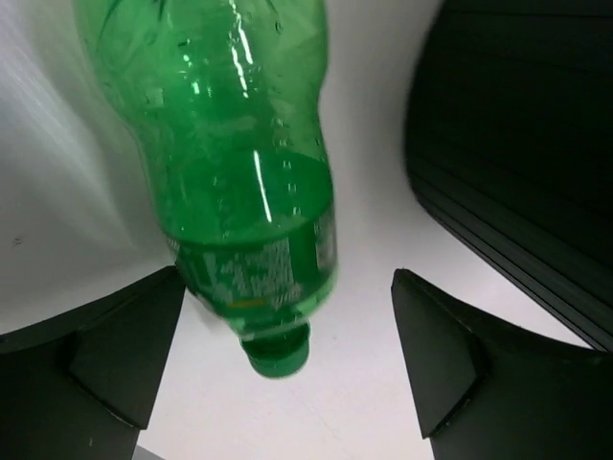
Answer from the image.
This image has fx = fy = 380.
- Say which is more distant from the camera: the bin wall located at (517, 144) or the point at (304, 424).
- the point at (304, 424)
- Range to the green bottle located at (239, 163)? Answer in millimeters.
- 100mm
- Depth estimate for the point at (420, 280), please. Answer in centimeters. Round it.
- 13cm
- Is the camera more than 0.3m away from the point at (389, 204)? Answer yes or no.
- no
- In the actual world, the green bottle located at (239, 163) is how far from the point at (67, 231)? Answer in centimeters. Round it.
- 8cm
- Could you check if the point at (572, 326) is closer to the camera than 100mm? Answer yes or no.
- no
